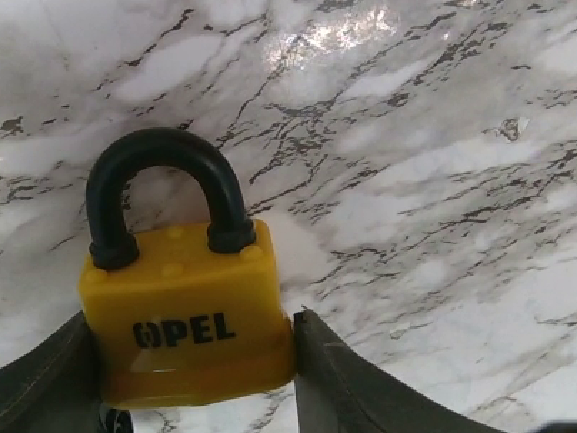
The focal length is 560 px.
[request] Depth comparison between point column 506, row 190 and point column 223, row 329: which is farther?
Options: point column 223, row 329 | point column 506, row 190
[reply] point column 506, row 190
[request] Which one is more distant from the lens: point column 510, row 129 or point column 100, row 293?
Options: point column 510, row 129 | point column 100, row 293
[reply] point column 510, row 129
[request] What's the distance from my viewpoint to point column 110, row 117?
Options: 9.3 inches | 36.9 inches | 4.6 inches | 18.5 inches
[reply] 4.6 inches
[request] Give the 3D distance separating point column 147, row 193 and point column 6, row 192.
Options: 0.5 inches | 0.8 inches | 0.3 inches | 1.3 inches
[reply] 1.3 inches
[request] In this picture, how far from the camera is point column 6, row 192?
Options: 9.0 inches | 4.7 inches | 17.0 inches
[reply] 4.7 inches
[request] Need depth of point column 147, row 193 from the camera.
Options: 7.2 inches | 5.1 inches
[reply] 5.1 inches
